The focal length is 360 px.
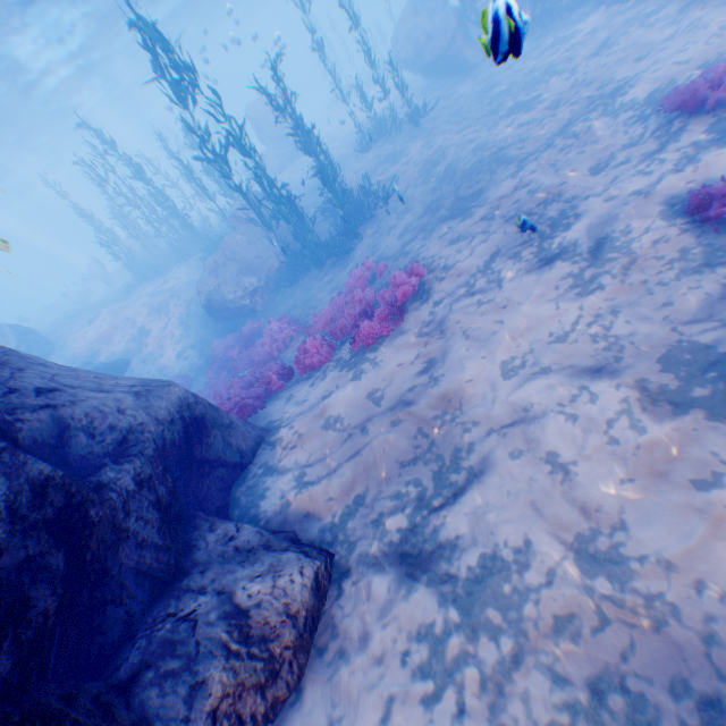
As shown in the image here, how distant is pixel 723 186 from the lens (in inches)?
190

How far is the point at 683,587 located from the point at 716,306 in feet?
10.6

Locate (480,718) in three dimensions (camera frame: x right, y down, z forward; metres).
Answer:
(0.96, 2.90, 2.96)

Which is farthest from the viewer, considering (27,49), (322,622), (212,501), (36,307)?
(36,307)

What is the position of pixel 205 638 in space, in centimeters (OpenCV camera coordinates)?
(-145, 254, 335)

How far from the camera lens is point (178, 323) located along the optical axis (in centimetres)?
1798

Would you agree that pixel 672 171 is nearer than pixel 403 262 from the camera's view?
Yes

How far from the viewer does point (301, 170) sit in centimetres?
2416

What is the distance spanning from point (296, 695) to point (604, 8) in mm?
22326

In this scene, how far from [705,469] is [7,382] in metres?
7.46

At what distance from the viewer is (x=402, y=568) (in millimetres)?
4062

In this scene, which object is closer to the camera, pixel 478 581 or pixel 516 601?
pixel 516 601

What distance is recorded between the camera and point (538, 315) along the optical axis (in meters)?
5.59

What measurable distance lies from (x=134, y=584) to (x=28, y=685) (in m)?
1.19

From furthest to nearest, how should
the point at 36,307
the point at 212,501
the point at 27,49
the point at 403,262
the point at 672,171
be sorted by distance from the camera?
1. the point at 36,307
2. the point at 27,49
3. the point at 403,262
4. the point at 672,171
5. the point at 212,501

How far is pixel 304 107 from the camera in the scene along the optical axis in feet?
208

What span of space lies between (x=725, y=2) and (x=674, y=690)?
49.4 feet

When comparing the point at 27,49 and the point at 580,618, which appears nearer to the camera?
the point at 580,618

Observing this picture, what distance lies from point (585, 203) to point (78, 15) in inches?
1213

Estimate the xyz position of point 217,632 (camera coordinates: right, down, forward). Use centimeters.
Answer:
(-136, 251, 339)

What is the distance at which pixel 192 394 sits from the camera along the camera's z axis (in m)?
5.83

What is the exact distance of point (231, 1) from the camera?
3925 cm

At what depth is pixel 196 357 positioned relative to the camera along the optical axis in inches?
658
